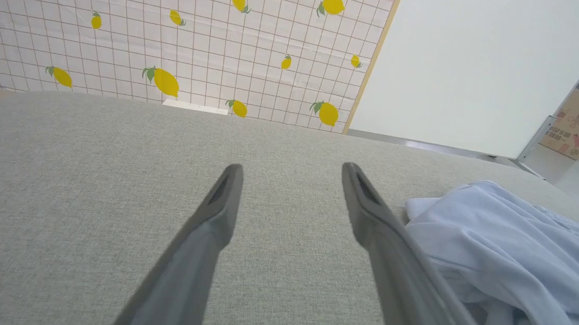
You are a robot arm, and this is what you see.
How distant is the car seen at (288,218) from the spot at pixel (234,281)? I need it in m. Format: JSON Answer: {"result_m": null}
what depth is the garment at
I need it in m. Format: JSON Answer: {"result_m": 0.198}
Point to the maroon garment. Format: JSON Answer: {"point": null}
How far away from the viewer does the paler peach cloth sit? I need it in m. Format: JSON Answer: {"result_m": null}
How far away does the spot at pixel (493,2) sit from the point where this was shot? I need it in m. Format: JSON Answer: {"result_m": 0.947}
